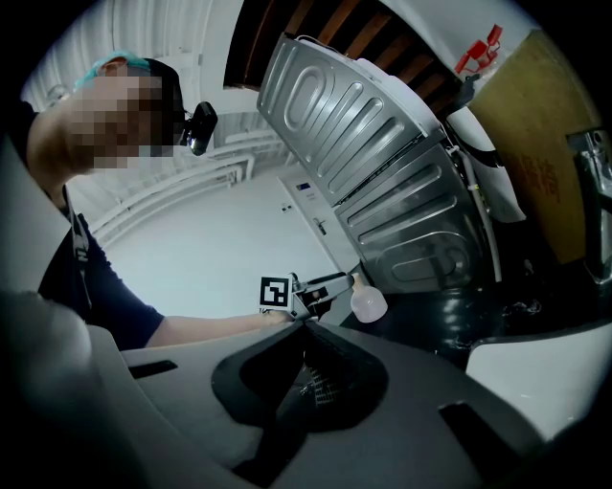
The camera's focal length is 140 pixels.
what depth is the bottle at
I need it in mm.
282 mm

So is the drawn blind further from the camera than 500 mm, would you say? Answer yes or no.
This image doesn't seem to have a drawn blind in it.

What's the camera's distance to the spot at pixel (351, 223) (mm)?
633 mm

